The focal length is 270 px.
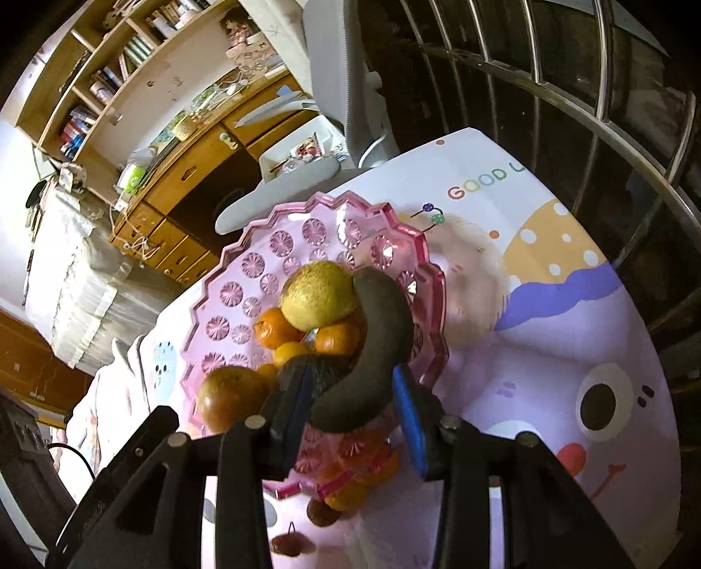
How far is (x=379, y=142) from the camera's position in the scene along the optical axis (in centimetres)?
43.8

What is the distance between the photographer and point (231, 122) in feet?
2.470

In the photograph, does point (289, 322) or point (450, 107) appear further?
point (450, 107)

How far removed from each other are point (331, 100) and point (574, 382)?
2.216 ft

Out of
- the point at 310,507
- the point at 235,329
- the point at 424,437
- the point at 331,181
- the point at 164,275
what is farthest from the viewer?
the point at 164,275

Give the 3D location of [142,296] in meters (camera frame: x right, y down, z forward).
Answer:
(-1.154, -0.025, 1.150)

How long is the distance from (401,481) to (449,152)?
37.6cm

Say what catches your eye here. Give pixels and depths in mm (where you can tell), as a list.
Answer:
- pink glass plate (227,258)
- red-yellow apple (229,396): 191 mm
- yellow pear (317,300): 206 mm
- blackened banana (377,350): 167 mm

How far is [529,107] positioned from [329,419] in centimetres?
49.8

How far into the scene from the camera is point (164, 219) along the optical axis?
96.7 cm

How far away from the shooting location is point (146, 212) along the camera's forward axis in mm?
892

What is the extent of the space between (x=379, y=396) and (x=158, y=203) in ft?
4.039

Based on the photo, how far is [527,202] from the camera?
22.9cm

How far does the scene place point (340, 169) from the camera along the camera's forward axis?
37.7 centimetres

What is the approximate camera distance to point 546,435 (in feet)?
0.498

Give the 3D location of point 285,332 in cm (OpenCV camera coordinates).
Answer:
(-6.5, 3.1, 25.5)

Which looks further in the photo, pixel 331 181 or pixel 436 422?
pixel 331 181

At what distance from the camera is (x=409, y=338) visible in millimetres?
173
